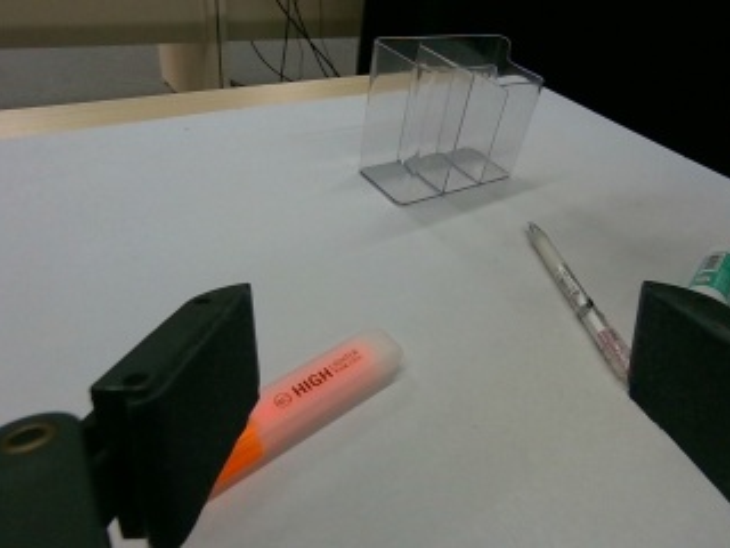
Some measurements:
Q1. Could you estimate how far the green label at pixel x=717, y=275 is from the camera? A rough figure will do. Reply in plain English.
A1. The depth of the green label at pixel x=717, y=275 is 304 millimeters.

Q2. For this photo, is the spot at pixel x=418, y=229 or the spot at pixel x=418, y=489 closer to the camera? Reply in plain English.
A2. The spot at pixel x=418, y=229 and the spot at pixel x=418, y=489 differ in depth, and the closer of them is the spot at pixel x=418, y=489.

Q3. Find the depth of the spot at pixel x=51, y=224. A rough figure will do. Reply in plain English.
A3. The camera is separated from the spot at pixel x=51, y=224 by 305 millimeters.

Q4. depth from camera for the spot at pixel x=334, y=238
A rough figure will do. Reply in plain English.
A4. The camera's distance to the spot at pixel x=334, y=238 comes out to 329 millimeters.

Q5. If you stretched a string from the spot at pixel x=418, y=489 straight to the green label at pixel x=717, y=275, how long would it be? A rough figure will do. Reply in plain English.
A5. From the spot at pixel x=418, y=489 to the green label at pixel x=717, y=275 it is 247 millimeters.

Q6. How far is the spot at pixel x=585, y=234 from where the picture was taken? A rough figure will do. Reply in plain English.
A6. From the look of it, the spot at pixel x=585, y=234 is 374 millimeters from the camera.

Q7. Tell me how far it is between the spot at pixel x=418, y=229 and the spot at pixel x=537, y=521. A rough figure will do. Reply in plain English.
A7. A straight line from the spot at pixel x=418, y=229 to the spot at pixel x=537, y=521 would be 205 millimeters long.

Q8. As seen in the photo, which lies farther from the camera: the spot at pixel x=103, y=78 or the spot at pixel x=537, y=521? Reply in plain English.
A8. Of the two, the spot at pixel x=103, y=78 and the spot at pixel x=537, y=521, the farther is the spot at pixel x=103, y=78.

